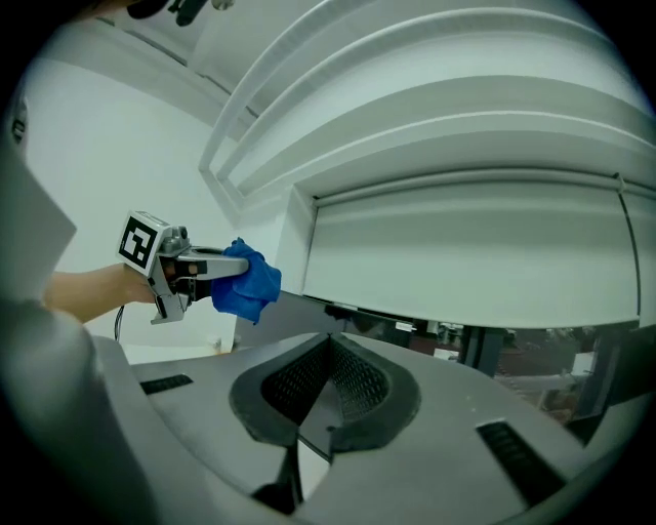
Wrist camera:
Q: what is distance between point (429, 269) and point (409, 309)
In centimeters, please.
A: 17.5 centimeters
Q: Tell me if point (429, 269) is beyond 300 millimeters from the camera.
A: Yes
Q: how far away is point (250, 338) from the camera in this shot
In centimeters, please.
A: 47.7 centimeters
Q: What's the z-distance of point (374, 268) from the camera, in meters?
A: 0.684 meters
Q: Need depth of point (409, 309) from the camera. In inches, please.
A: 21.7 inches
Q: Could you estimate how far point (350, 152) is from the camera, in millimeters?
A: 652 millimeters
